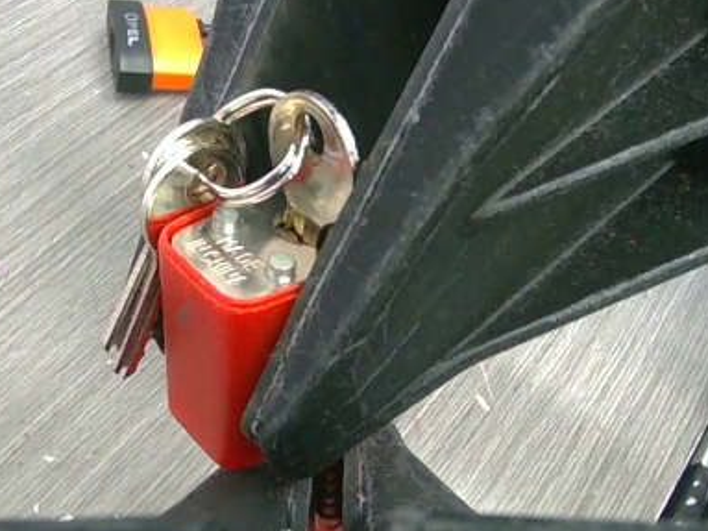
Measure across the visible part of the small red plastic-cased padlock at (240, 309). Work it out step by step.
Actual span ≈ 3.5 cm
Edge pixels: (234, 208), (250, 464)
Apparent span = √((250 − 234)² + (464 − 208)²) = 256 px
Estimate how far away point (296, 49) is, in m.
0.089
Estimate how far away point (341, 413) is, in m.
0.085
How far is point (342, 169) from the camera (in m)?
0.084
